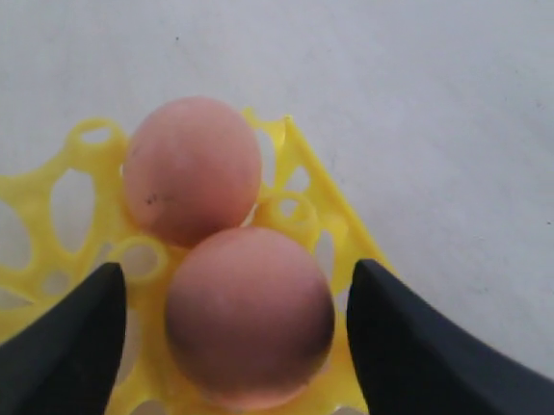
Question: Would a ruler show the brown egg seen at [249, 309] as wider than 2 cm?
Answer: yes

